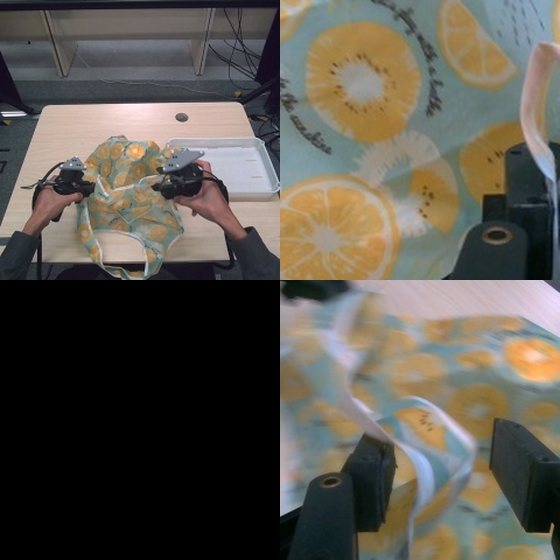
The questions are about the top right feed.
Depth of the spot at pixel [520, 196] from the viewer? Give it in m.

approximately 0.081 m

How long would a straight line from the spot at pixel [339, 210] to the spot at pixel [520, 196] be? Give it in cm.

approximately 11.9 cm

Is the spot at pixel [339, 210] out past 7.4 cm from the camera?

yes

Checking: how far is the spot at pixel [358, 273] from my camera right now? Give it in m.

approximately 0.173 m

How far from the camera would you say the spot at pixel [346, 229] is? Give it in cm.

approximately 18.1 cm

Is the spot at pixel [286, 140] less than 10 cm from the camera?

no

